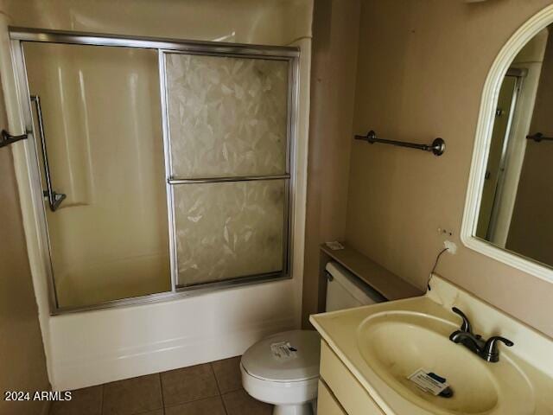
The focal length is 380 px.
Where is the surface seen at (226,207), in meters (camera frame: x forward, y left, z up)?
(2.37, 0.31, 0.00)

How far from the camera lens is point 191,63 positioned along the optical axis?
205 cm

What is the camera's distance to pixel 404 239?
1817 mm

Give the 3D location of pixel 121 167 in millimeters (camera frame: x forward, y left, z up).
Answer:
(2678, 1101, 285)

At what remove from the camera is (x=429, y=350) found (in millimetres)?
1367

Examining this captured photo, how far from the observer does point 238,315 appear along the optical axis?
96.2 inches

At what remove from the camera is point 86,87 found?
2.46m

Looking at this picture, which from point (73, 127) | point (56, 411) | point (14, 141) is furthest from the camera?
point (73, 127)

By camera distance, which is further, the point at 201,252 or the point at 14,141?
the point at 201,252

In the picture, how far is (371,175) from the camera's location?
207 cm

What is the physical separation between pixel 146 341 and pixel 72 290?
79 cm

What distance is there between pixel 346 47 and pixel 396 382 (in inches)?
68.6

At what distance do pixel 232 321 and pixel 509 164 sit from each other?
1.80 metres

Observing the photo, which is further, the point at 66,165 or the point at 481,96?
the point at 66,165

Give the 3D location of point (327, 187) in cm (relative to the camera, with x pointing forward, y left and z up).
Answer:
(231, -31, 12)

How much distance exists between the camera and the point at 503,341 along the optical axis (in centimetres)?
117

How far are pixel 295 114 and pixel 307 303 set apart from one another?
1247 millimetres

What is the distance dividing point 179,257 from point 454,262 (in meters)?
1.52

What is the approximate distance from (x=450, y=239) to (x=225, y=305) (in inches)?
56.5

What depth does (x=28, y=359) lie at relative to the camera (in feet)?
5.83

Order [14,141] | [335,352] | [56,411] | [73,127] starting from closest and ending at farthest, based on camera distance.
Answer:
[335,352] < [14,141] < [56,411] < [73,127]

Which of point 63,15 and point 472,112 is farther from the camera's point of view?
point 63,15

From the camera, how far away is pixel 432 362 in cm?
134
